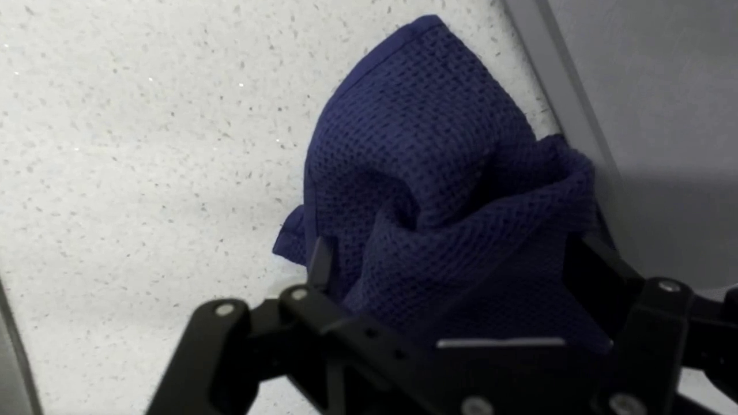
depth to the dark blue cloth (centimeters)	16
